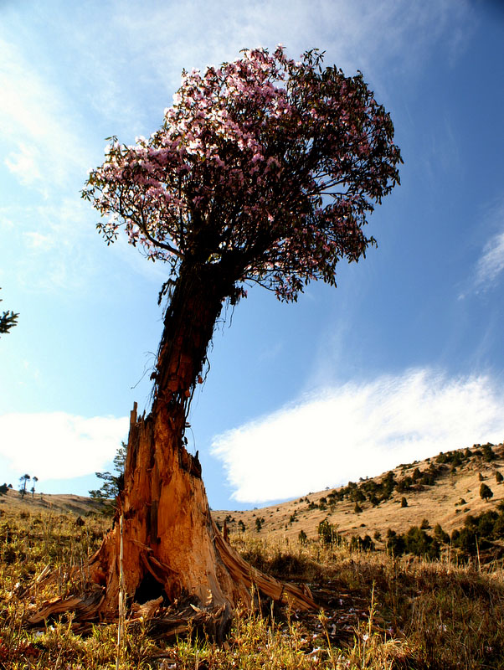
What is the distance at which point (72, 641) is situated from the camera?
3.72 m

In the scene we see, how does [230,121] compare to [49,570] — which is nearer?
[49,570]

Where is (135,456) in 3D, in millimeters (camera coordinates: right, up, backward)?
(-1802, -1879, -6398)

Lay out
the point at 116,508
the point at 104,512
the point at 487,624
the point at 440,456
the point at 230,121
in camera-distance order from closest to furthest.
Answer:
the point at 487,624 → the point at 116,508 → the point at 230,121 → the point at 104,512 → the point at 440,456

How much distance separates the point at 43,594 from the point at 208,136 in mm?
8316

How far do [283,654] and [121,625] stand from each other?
1.61 meters

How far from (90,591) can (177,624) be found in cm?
172

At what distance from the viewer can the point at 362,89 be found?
8.93 metres

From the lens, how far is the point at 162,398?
666 cm

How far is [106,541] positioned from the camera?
20.4 feet

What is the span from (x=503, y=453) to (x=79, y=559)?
59.6 metres

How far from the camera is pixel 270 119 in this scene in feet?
28.1

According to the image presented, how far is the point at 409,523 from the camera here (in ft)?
109

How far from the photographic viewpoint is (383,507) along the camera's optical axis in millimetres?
41562

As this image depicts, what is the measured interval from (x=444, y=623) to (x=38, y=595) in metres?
5.03

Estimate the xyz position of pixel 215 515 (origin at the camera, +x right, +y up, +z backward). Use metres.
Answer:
(-6.06, -30.04, -69.06)

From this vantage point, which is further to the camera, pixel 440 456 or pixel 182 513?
pixel 440 456

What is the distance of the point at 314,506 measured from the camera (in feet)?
186

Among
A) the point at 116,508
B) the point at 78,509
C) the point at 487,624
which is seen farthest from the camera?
the point at 78,509

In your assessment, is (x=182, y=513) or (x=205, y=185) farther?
(x=205, y=185)

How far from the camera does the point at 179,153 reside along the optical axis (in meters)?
8.52

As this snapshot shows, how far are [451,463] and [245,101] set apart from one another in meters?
58.9

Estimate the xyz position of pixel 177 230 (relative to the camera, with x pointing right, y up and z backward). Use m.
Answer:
(-1.63, 2.27, -9.04)
